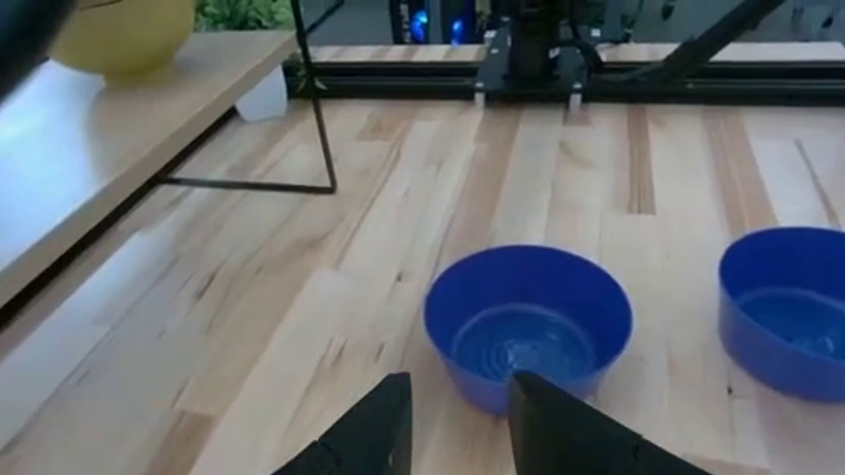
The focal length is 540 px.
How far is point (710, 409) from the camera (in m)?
0.32
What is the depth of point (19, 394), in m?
0.38
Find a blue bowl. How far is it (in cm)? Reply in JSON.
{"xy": [529, 307], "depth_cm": 38.8}
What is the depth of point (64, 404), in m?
0.37
